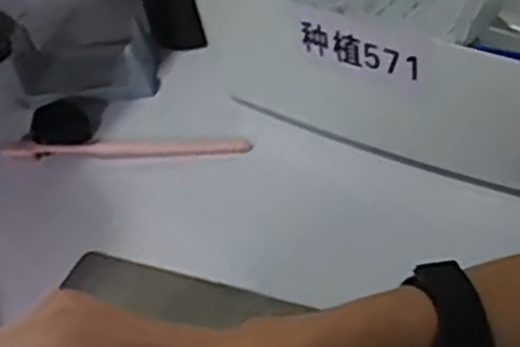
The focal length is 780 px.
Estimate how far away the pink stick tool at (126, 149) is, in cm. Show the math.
Opposite edges: (0, 151), (252, 146)
Actual size across the view ≈ 18.1 cm
Size in pixels = √((252 − 0)² + (151 − 146)²) = 252 px
Distance from the camera = focal length × actual size / size in pixels = 780 × 18.1 / 252 = 56.0 cm
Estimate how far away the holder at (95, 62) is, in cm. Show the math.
Opposite edges: (13, 64), (160, 57)
Actual size across the view ≈ 11.8 cm
Size in pixels = √((160 − 13)² + (64 − 57)²) = 147 px
Distance from the camera = focal length × actual size / size in pixels = 780 × 11.8 / 147 = 62.6 cm
